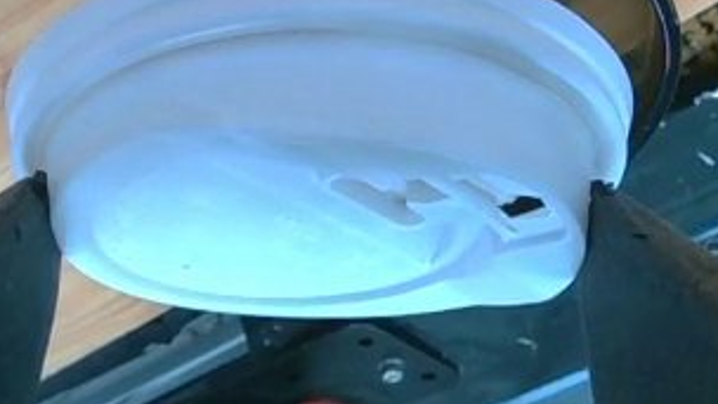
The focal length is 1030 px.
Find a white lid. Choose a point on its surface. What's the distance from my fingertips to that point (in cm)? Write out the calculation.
Where the fingertips would meet: at (320, 198), depth: about 14.9 cm
White lid: at (294, 109), depth: about 11.9 cm
Forward = object depth - fingertip depth = 11.9 - 14.9 = -3.0 cm
Right of the fingertips: about -0.3 cm
Down from the fingertips: about -1.4 cm
Total distance = sqrt(forward^2 + right^2 + down^2) = sqrt((-3.0)^2 + (-0.3)^2 + (-1.4)^2) = 3.3 cm
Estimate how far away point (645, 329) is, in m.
0.115
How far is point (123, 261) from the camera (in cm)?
14.8
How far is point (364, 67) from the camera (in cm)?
12.0
